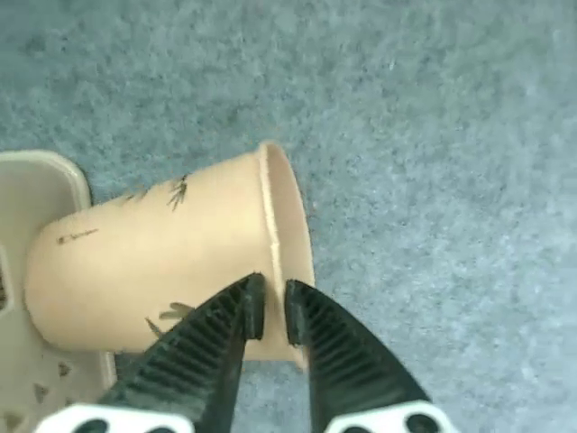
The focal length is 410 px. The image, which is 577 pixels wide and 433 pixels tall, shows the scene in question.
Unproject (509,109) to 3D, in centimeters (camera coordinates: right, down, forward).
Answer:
(8.0, -4.0, 15.3)

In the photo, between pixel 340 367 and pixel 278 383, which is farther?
pixel 278 383

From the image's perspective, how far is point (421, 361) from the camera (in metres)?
0.19

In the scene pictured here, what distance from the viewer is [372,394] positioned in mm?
84

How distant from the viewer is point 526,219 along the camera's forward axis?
6.47 inches

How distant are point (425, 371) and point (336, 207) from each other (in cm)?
8.8

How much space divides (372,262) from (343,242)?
0.050 ft

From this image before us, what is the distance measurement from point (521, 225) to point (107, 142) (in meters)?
0.17

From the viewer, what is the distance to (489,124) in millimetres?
155

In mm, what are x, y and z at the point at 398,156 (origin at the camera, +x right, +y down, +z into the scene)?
(40, -24, 161)

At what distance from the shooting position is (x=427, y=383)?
18.9 cm

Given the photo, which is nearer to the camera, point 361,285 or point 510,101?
point 510,101

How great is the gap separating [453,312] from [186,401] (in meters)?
0.13

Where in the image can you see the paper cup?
(154, 253)

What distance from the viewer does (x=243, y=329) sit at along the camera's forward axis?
112mm

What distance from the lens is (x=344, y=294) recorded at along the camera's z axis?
177mm

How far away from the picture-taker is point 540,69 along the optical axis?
5.83 inches

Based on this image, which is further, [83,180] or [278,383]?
[278,383]
